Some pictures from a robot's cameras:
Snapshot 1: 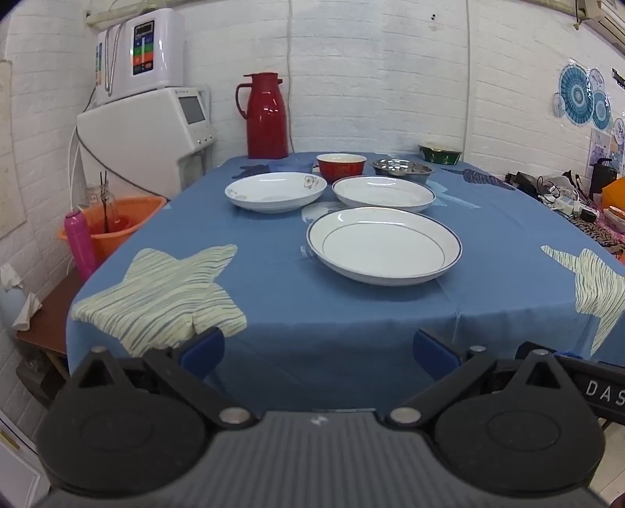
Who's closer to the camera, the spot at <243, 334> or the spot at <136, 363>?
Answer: The spot at <136, 363>.
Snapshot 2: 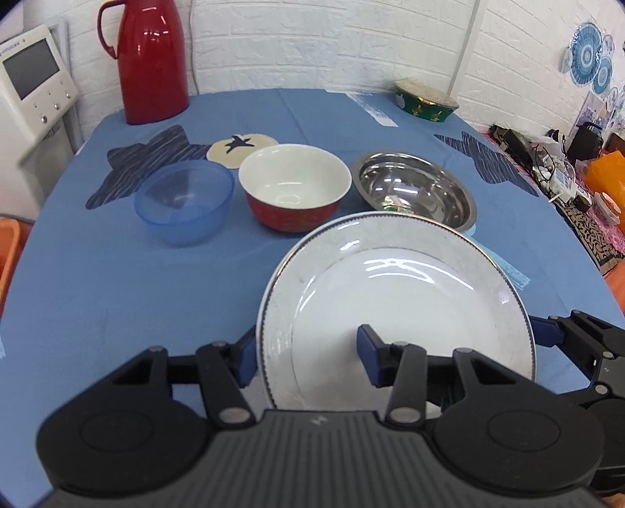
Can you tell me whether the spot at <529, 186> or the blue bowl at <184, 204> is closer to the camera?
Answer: The blue bowl at <184, 204>.
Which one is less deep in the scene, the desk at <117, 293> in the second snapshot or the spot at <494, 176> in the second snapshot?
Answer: The desk at <117, 293> in the second snapshot.
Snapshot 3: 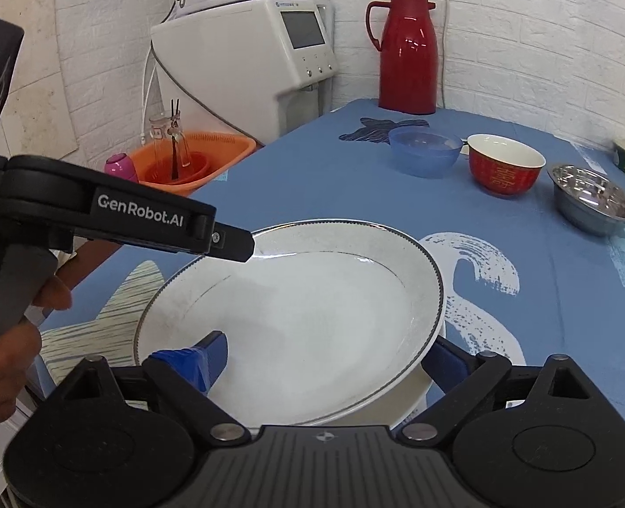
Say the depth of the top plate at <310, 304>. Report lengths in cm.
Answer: Approximately 16.8 cm.
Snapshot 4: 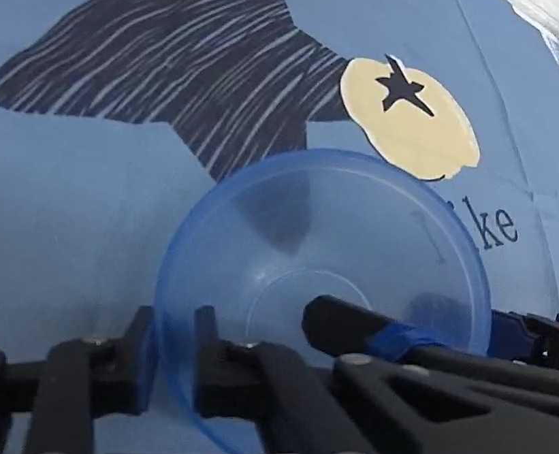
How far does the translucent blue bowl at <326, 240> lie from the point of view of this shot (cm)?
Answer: Approximately 18.8 cm.
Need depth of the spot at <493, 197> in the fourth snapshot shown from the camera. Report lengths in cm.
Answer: Approximately 29.8 cm.
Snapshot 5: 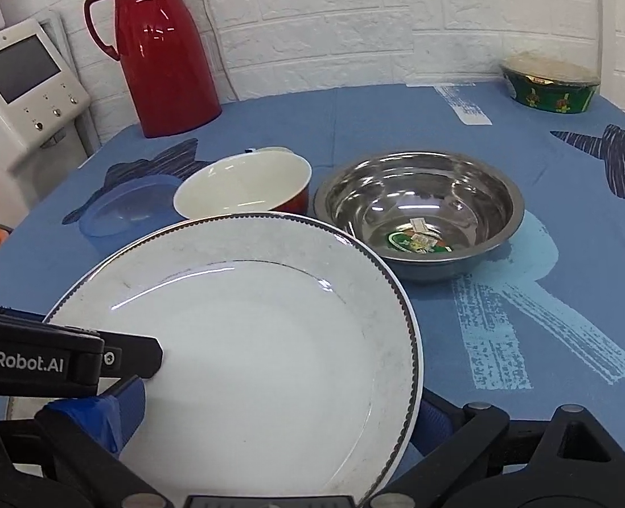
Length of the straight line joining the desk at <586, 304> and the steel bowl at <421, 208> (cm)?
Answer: Approximately 14.6 cm.
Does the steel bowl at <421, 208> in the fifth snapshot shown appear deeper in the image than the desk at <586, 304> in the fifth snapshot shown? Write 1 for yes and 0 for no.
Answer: 1
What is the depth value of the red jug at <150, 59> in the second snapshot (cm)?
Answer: Approximately 34.9 cm.
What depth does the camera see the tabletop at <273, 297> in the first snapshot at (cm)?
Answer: Approximately 27.6 cm.
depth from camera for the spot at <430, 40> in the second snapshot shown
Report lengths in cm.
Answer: Approximately 54.6 cm.
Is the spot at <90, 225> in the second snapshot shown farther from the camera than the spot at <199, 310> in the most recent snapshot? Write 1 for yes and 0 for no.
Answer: 1
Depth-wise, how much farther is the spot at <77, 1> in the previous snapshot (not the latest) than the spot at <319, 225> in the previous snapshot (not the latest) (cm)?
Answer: Approximately 4.0 cm.
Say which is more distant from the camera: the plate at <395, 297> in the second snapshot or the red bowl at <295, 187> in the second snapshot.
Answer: The red bowl.
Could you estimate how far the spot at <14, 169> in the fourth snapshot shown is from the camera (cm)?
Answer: Approximately 17.3 cm.
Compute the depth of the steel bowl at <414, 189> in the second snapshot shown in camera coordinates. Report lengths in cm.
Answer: Approximately 33.3 cm.
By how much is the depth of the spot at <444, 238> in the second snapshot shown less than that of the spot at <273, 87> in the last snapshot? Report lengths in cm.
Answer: 50.3 cm.
